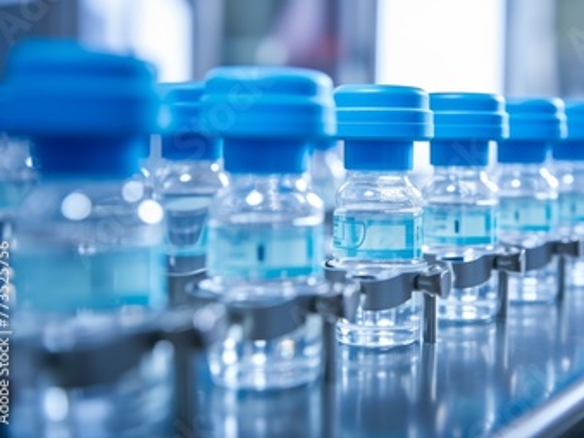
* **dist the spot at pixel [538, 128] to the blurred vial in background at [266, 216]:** 9.2 centimetres
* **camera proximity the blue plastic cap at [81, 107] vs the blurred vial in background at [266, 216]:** the blue plastic cap
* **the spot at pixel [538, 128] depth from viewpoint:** 30.0 centimetres
